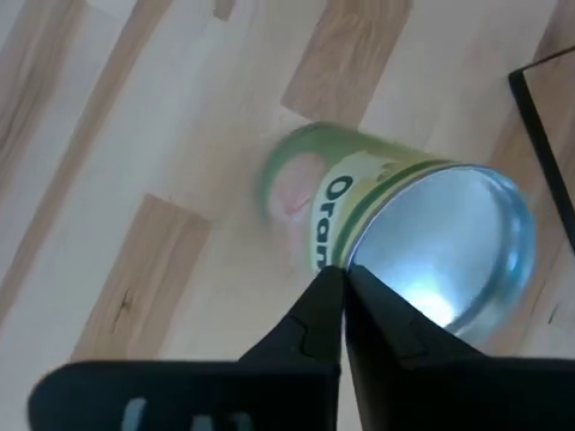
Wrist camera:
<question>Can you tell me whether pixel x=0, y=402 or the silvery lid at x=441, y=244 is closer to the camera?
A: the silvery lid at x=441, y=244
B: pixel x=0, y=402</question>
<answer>A: the silvery lid at x=441, y=244</answer>
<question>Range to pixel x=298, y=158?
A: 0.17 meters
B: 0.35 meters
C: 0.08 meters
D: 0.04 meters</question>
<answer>A: 0.17 meters</answer>
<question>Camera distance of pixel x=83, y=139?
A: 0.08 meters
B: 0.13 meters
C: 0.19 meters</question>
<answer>C: 0.19 meters</answer>
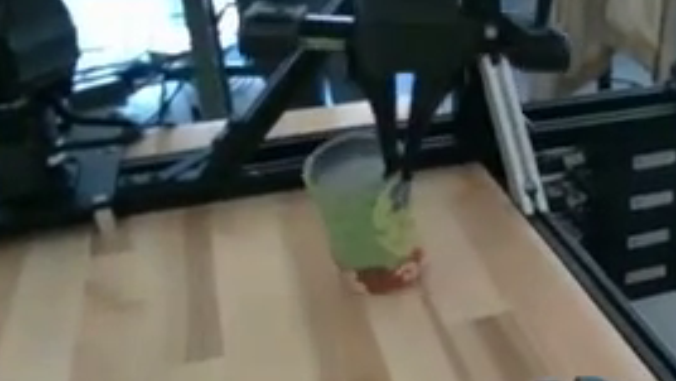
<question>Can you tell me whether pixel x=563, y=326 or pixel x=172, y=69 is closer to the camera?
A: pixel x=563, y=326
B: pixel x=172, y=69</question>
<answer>A: pixel x=563, y=326</answer>
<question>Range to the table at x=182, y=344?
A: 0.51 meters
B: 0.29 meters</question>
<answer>A: 0.51 meters</answer>
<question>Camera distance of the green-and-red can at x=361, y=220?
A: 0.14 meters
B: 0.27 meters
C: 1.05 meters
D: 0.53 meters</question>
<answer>D: 0.53 meters</answer>
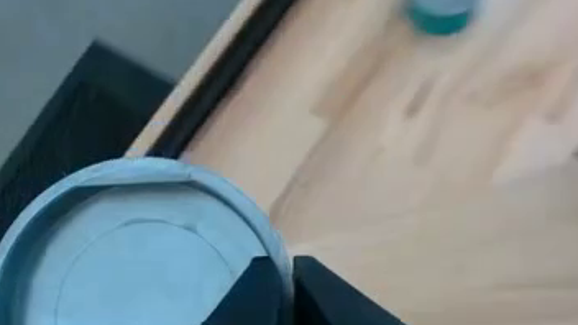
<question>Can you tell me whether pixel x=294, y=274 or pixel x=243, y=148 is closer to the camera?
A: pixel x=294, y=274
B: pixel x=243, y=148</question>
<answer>A: pixel x=294, y=274</answer>
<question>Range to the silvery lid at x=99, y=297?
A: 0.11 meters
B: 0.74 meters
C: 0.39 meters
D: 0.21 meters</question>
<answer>A: 0.11 meters</answer>
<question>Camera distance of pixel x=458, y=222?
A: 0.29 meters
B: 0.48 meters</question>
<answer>A: 0.29 meters</answer>
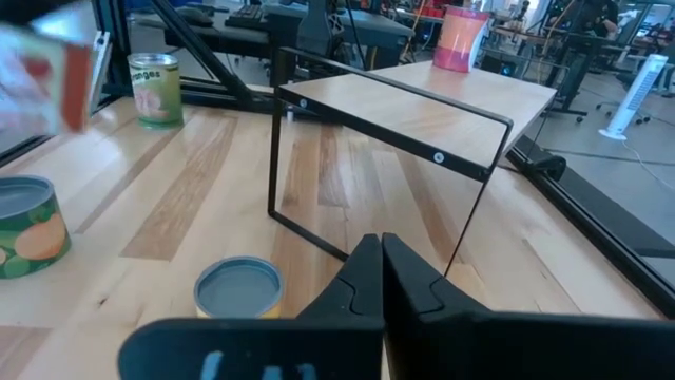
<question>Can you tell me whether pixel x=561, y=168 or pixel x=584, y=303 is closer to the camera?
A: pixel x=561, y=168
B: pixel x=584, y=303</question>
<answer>B: pixel x=584, y=303</answer>
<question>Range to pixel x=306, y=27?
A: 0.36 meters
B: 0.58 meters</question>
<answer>B: 0.58 meters</answer>
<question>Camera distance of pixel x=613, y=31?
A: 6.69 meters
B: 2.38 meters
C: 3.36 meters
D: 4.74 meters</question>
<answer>C: 3.36 meters</answer>
